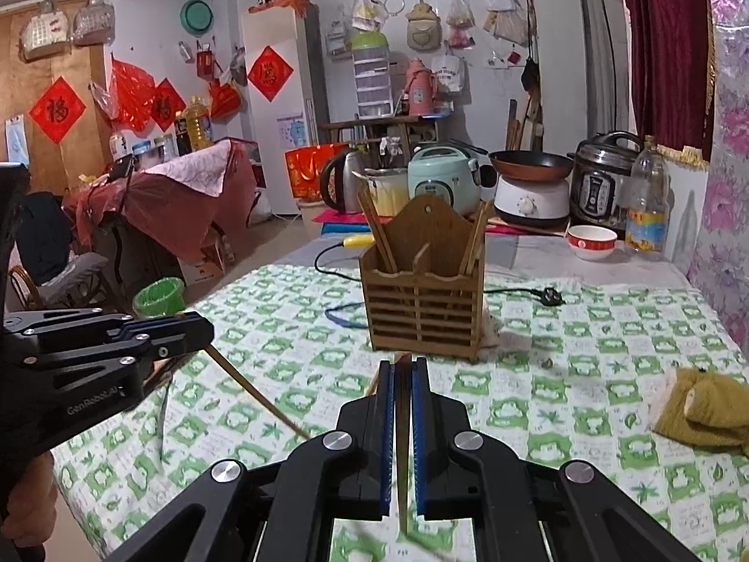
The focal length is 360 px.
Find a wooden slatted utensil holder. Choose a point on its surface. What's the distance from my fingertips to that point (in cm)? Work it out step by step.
Where the fingertips would meet: at (407, 378), depth ≈ 12.9 cm
Wooden slatted utensil holder: at (424, 308), depth ≈ 43.3 cm
Forward = object depth - fingertip depth = 43.3 - 12.9 = 30.4 cm
Right of the fingertips ≈ 2.3 cm
Down from the fingertips ≈ -0.2 cm
Total distance = sqrt(forward^2 + right^2 + down^2) = sqrt(30.4^2 + 2.3^2 + (-0.2)^2) = 30.5 cm
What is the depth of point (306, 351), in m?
0.483
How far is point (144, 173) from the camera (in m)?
1.299
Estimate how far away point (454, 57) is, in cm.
210.8
